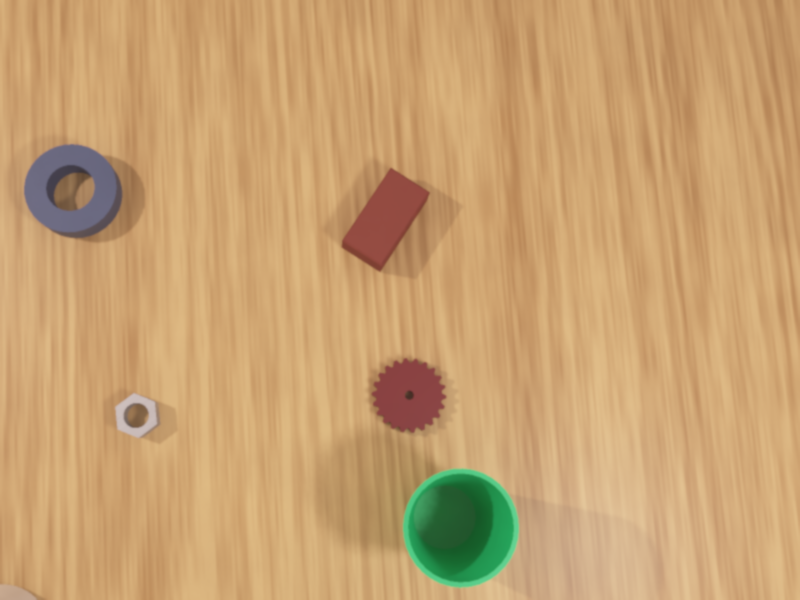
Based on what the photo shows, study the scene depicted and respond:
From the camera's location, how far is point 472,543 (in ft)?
2.11

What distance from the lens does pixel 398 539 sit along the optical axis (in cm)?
66.1

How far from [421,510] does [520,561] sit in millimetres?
75

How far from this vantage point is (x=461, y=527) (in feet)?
2.17

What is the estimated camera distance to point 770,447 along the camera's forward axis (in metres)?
0.69

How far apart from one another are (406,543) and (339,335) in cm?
16.6

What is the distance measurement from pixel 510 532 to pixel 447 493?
0.296 ft

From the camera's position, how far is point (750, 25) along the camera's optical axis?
0.73 meters

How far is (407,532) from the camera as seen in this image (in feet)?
1.87

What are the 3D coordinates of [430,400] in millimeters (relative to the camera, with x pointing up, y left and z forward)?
(-68, -21, 667)

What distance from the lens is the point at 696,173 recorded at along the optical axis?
2.338 feet

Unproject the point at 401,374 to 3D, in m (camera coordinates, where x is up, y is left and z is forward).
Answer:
(-0.051, -0.001, 0.668)

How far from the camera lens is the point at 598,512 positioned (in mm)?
672

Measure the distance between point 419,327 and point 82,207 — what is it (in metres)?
0.24

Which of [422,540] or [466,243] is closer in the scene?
[422,540]

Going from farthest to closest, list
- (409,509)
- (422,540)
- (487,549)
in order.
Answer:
1. (422,540)
2. (487,549)
3. (409,509)

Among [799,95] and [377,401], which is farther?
[799,95]
